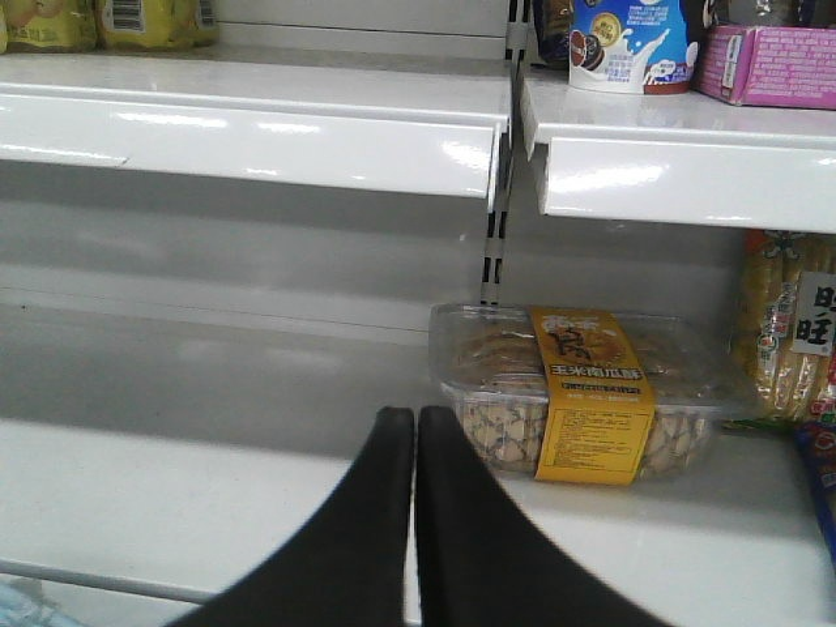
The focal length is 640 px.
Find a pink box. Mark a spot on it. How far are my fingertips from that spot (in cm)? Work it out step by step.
Where the fingertips would meet: at (420, 456), depth ≈ 12.0 cm
Pink box: at (767, 65), depth ≈ 29.8 cm
Forward = object depth - fingertip depth = 29.8 - 12.0 = 17.8 cm
Right of the fingertips ≈ 15.8 cm
Down from the fingertips ≈ -13.6 cm
Straight-line distance = sqrt(forward^2 + right^2 + down^2) = sqrt(17.8^2 + 15.8^2 + (-13.6)^2) = 27.4 cm
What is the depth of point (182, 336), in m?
0.70
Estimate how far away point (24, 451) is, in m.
0.52
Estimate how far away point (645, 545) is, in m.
0.45
